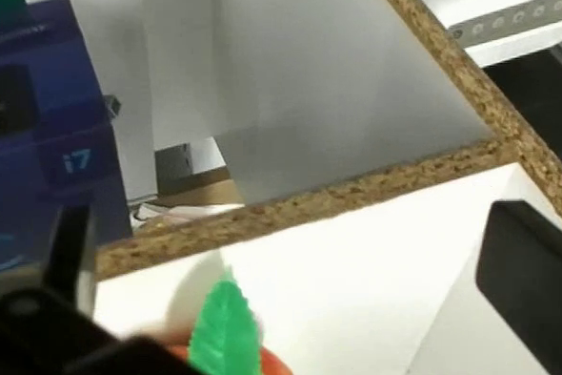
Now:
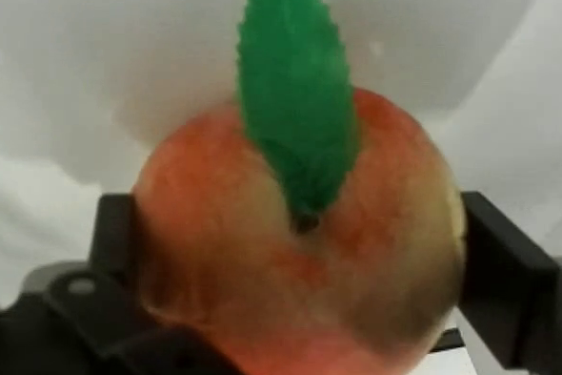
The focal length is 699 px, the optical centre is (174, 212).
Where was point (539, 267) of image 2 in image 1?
on the gripper
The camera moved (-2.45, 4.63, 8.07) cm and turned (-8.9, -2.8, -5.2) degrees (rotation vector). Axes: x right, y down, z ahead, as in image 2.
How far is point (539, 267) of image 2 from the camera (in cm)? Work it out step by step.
Same point in image 1: it moves with the camera, so can't triangulate
Estimated depth ≈ 12.9 cm
